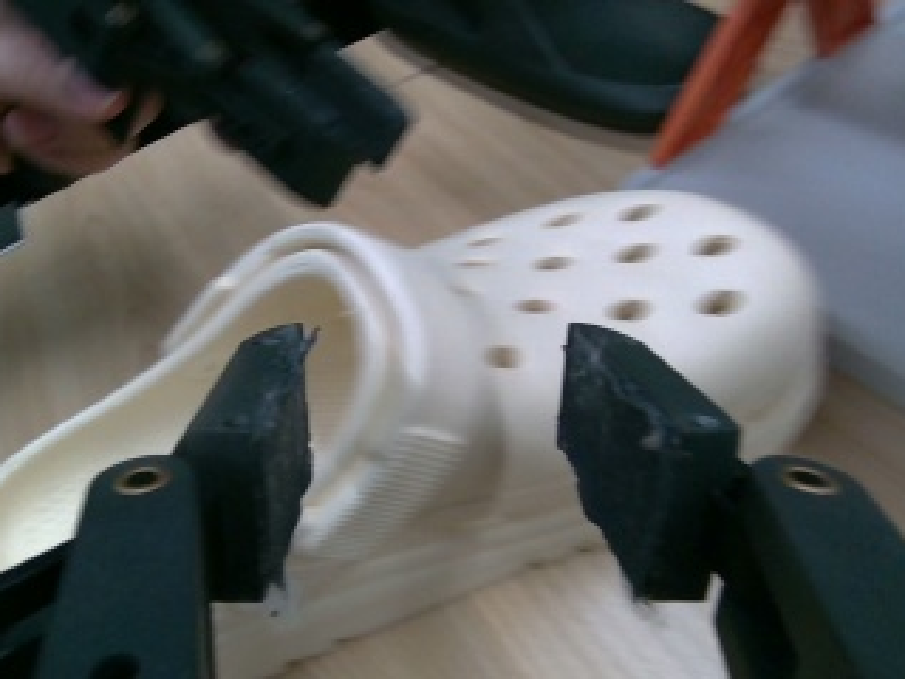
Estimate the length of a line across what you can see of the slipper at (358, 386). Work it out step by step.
Physical size ≈ 11.5 cm
Endpoints: (297, 228), (441, 600)
Apparent size = √((441 − 297)² + (600 − 228)²) = 399 px
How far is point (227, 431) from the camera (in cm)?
7.1
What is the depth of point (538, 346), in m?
0.167
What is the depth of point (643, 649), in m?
0.164
